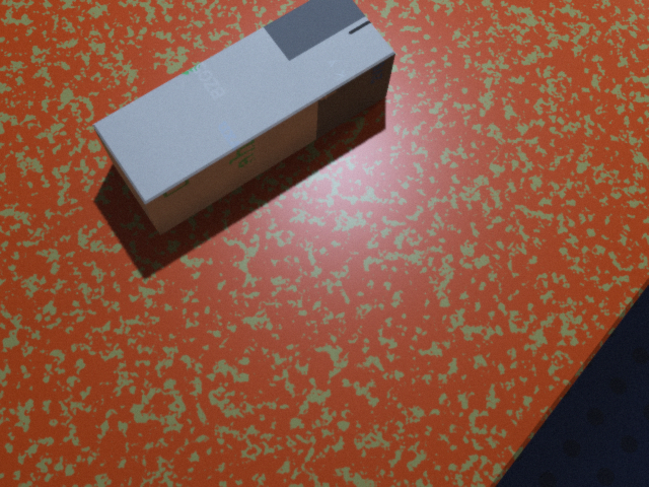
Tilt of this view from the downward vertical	18 degrees
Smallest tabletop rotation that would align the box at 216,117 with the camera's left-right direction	35 degrees
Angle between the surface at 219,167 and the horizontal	90 degrees
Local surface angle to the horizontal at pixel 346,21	0 degrees
